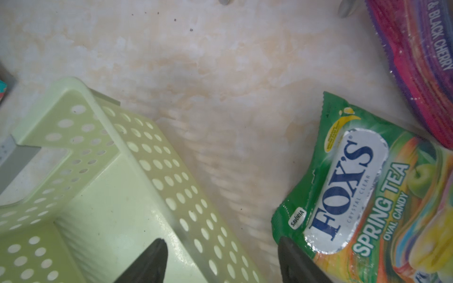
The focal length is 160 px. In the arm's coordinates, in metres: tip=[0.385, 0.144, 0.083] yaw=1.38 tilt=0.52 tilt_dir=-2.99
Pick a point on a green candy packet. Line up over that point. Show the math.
Green candy packet: pixel (365, 213)
Going straight down, the gripper lands at: (237, 205)
Error right in the picture ≈ 0.107 m
Error up in the picture ≈ 0.005 m, ignoring height (the point only appears below the landing spot because of the viewpoint)
Picture right, in the arm's axes = (cos(yaw), sin(yaw)) = (cos(1.38), sin(1.38)) = (0.190, 0.982)
Picture up, in the arm's axes = (-sin(yaw), cos(yaw)) = (-0.982, 0.190)
Move = error right * picture right + error up * picture up = 0.107 * (0.190, 0.982) + 0.005 * (-0.982, 0.190) = (0.015, 0.106) m
Target = tip + move = (0.385, 0.144) + (0.015, 0.106) = (0.400, 0.250) m
Length of the move = sqrt(0.015^2 + 0.106^2) = 0.107 m
Lined up to begin with (within 0.02 m)? 0.107 >= 0.02, so no
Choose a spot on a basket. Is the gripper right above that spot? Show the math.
Basket: pixel (120, 196)
Going straight down, the gripper lands at: (237, 205)
Error right in the picture ≈ -0.141 m
Error up in the picture ≈ 0.001 m
Picture right, in the arm's axes = (cos(yaw), sin(yaw)) = (cos(1.38), sin(1.38)) = (0.190, 0.982)
Picture up, in the arm's axes = (-sin(yaw), cos(yaw)) = (-0.982, 0.190)
Move = error right * picture right + error up * picture up = -0.141 * (0.190, 0.982) + 0.001 * (-0.982, 0.190) = (-0.028, -0.138) m
Target = tip + move = (0.385, 0.144) + (-0.028, -0.138) = (0.357, 0.006) m
Length of the move = sqrt((-0.028)^2 + (-0.138)^2) = 0.141 m
Lined up (within 0.02 m)? 0.141 >= 0.02, so no
